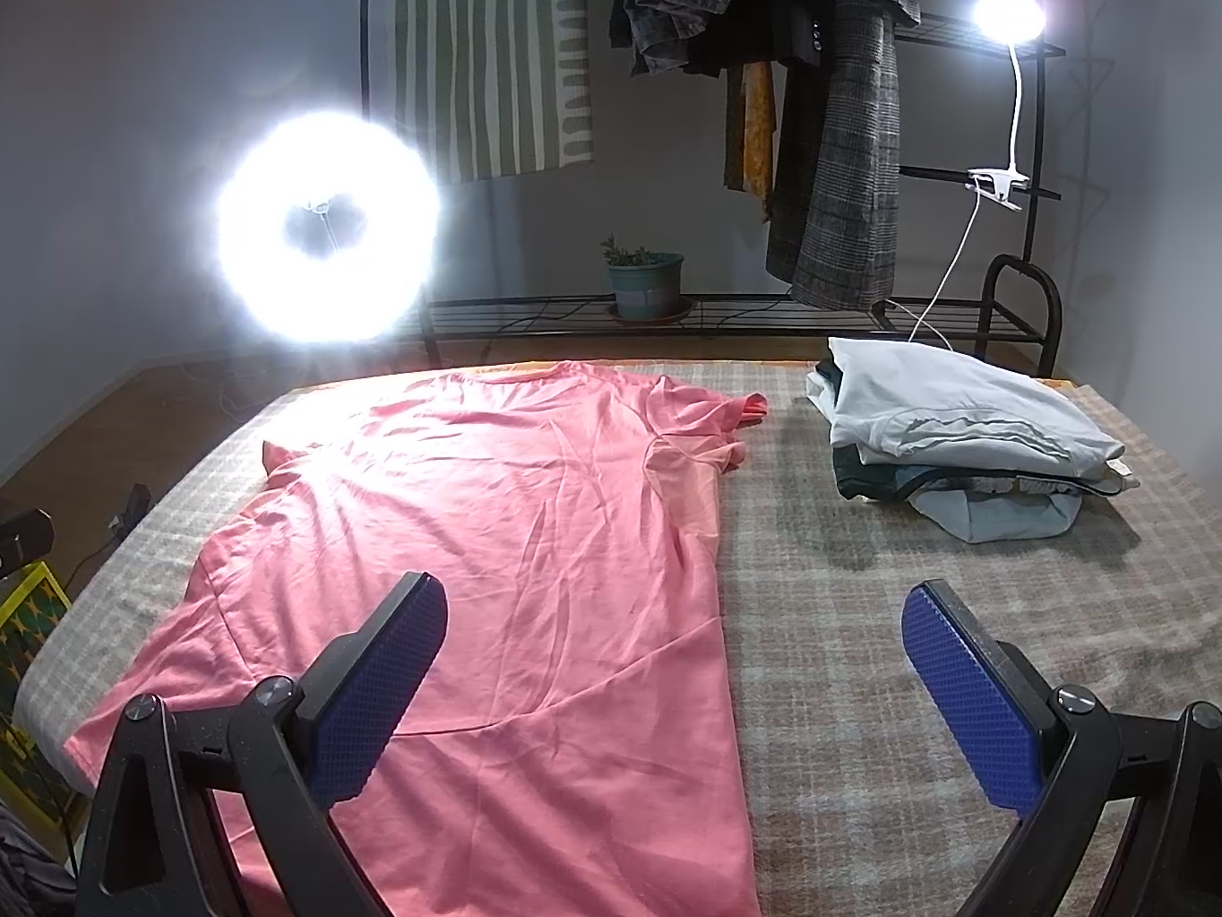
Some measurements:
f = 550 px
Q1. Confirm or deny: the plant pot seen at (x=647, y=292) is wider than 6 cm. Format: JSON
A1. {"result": true}

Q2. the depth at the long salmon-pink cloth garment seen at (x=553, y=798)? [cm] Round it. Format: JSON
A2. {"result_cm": 21}

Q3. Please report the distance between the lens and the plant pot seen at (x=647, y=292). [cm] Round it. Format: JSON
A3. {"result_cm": 103}

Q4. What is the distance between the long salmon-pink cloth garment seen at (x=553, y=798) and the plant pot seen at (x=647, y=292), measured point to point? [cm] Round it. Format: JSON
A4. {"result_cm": 92}

